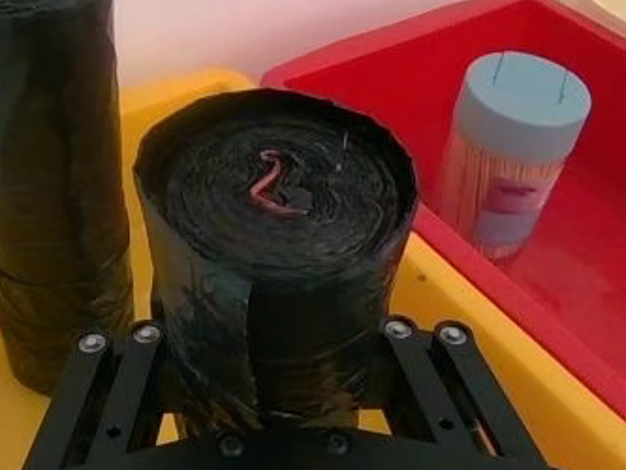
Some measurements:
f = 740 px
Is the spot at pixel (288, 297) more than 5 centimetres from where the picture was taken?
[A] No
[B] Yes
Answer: [B]
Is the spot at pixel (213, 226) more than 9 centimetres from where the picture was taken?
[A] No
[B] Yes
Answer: [B]
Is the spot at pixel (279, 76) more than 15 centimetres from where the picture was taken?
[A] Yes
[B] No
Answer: [A]
